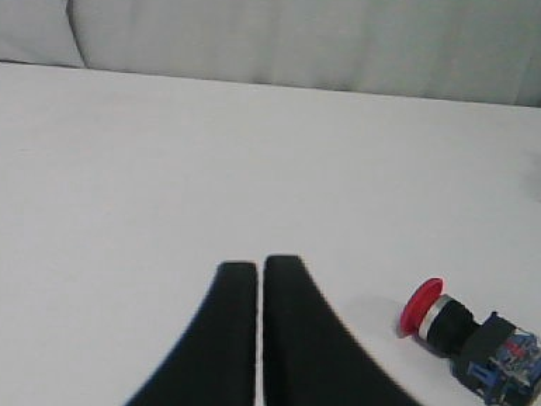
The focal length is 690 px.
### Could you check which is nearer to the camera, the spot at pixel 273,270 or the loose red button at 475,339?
the spot at pixel 273,270

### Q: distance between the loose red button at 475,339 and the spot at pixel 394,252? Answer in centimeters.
11.2cm

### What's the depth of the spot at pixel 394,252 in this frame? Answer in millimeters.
480mm

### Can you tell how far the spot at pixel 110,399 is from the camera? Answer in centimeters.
36.2cm

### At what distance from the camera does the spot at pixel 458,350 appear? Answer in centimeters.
38.5cm

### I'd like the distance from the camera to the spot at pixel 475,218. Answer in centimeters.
52.1cm

